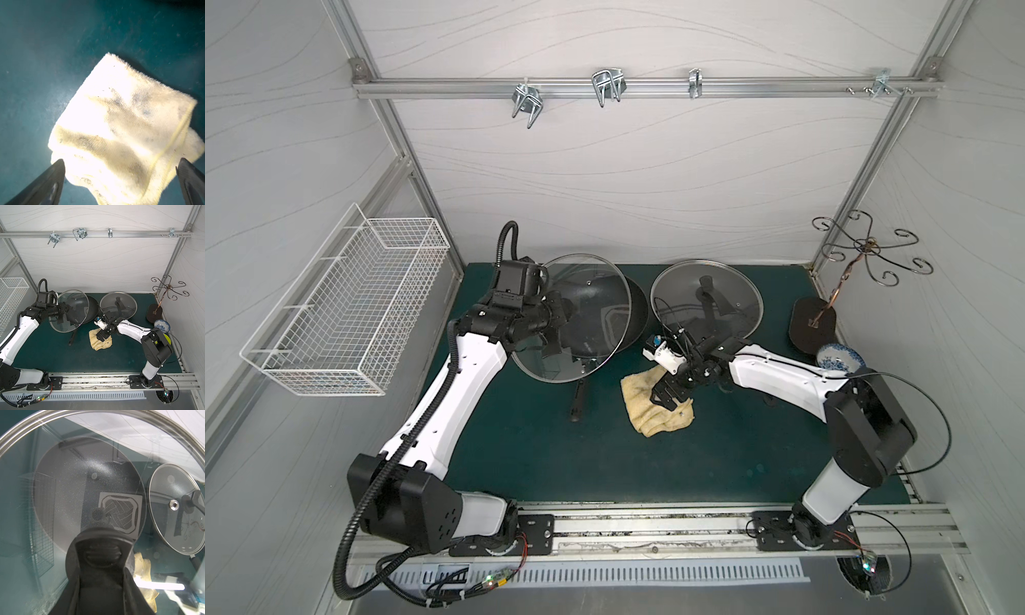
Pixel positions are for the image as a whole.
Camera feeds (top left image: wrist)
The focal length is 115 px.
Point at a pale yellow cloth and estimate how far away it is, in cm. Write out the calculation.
Location: (122, 124)
Edges: (89, 190), (166, 85)
Apparent span = √((166 − 89)² + (190 − 85)²) = 130 px
Real span ≈ 16.9 cm
Depth = focal length × real span ÷ apparent span = 115 × 16.9 ÷ 130 = 14.9 cm
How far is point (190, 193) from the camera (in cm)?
8.2
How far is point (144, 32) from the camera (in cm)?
16.0
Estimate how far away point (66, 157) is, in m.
0.15
